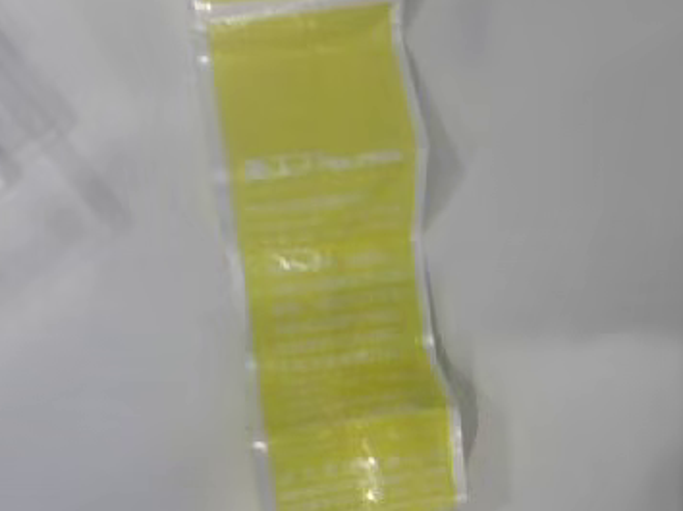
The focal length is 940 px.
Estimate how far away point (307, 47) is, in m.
0.171
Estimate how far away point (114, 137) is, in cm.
17.4
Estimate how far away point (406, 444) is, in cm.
17.4
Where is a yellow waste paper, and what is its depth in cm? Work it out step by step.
Pixel: (330, 292)
Edges: (237, 255), (415, 233)
Span in pixels = sqrt((415 - 237)**2 + (255 - 233)**2) = 179 px
Real span ~ 3.5 cm
Distance = focal length * real span / span in pixels = 940 * 3.5 / 179 = 18.4 cm
